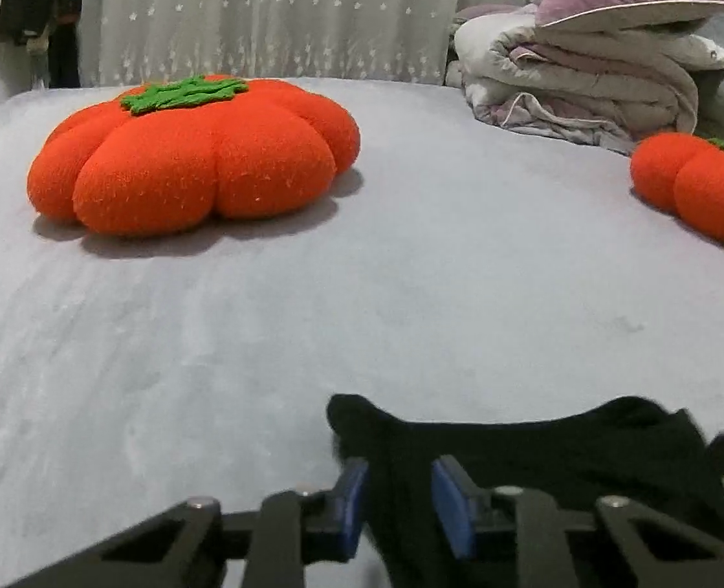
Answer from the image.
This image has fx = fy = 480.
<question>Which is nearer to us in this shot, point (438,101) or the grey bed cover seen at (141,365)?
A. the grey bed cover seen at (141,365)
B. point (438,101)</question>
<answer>A</answer>
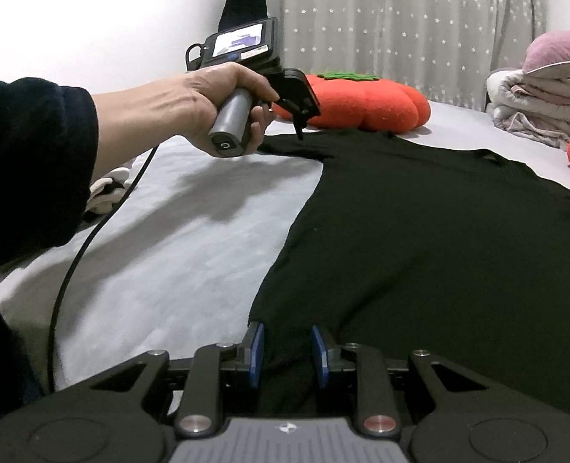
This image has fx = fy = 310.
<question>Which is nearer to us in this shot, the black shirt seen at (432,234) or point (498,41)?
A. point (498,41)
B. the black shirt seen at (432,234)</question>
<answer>B</answer>
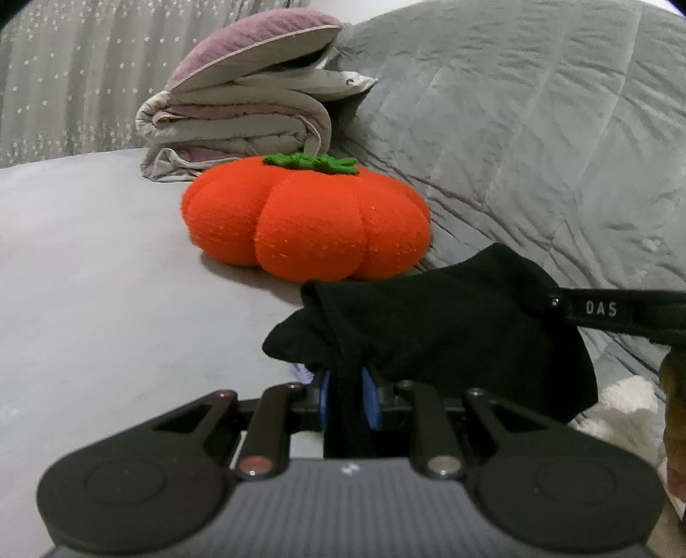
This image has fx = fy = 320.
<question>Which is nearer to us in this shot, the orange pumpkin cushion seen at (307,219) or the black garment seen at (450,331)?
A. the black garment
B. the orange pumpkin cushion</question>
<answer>A</answer>
